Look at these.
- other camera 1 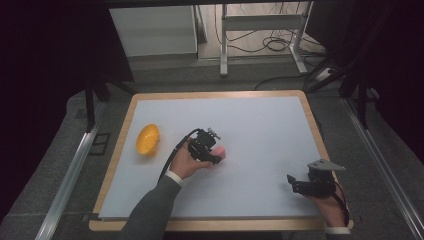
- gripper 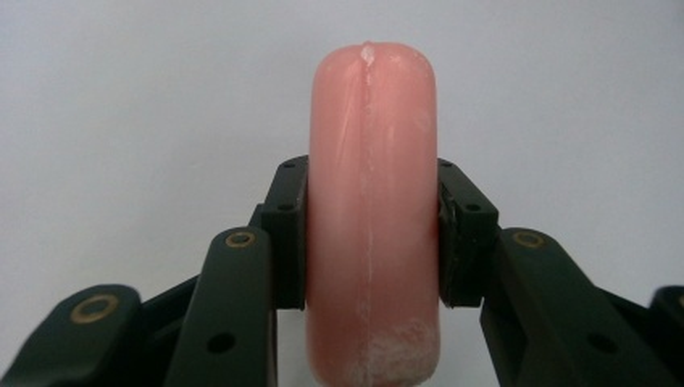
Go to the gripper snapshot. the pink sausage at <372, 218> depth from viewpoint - 7.9 centimetres
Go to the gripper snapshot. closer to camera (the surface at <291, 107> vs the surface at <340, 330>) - the surface at <340, 330>
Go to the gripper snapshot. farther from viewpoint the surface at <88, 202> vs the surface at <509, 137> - the surface at <509, 137>
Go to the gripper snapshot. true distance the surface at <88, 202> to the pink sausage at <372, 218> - 13.1 centimetres
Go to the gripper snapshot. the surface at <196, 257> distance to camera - 14.6 centimetres
